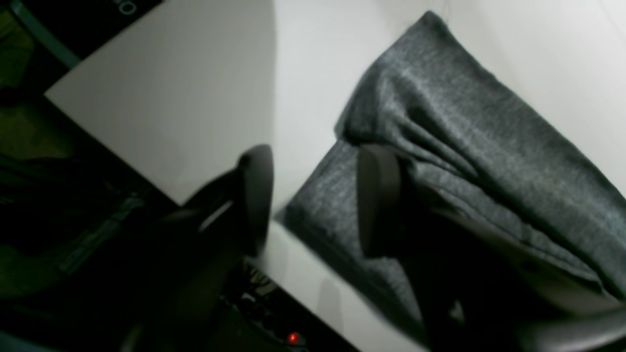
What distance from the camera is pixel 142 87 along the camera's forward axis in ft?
0.557

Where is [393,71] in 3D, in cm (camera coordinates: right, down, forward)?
(5.6, -7.9, 19.5)

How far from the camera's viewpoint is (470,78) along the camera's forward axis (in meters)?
0.217

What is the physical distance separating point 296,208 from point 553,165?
213 mm

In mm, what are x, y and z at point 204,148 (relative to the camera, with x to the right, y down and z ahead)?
(-71, -19, 166)

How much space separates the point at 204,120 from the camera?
0.560 feet

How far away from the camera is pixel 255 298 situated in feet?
0.497

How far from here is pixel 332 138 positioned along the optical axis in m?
0.182

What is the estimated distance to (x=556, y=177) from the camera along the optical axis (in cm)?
21.0

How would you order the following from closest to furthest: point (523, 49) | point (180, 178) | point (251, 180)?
1. point (251, 180)
2. point (180, 178)
3. point (523, 49)

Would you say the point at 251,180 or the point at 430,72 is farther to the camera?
the point at 430,72

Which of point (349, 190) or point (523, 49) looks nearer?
point (349, 190)

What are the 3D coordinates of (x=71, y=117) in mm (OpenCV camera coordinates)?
(-149, -37, 158)

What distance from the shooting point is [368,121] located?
0.594 ft

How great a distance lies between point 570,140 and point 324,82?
0.212 metres

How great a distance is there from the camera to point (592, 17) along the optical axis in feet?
0.895

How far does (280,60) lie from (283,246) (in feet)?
0.428

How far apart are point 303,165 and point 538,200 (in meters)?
0.171

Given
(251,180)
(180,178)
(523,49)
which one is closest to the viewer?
(251,180)

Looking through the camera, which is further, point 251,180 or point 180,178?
point 180,178

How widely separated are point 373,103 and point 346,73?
0.116 feet

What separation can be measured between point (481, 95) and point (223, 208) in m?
0.225

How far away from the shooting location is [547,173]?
0.209 meters
